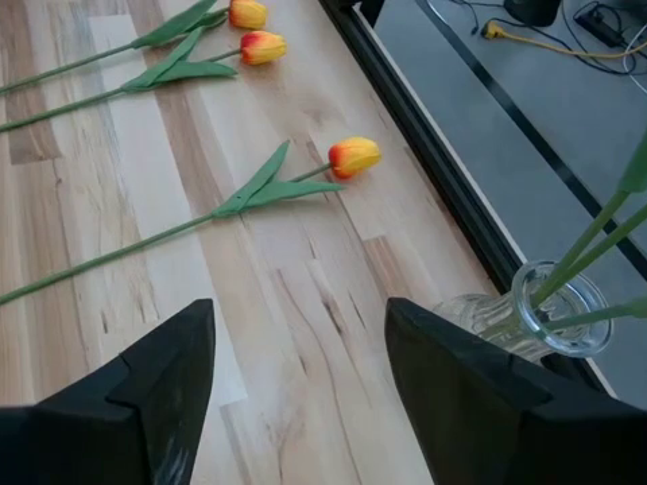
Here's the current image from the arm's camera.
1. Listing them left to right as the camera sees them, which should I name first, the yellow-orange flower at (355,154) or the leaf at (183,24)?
the leaf
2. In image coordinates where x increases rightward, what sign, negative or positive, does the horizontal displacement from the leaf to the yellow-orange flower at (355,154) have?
positive
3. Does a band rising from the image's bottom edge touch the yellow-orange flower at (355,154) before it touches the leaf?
yes
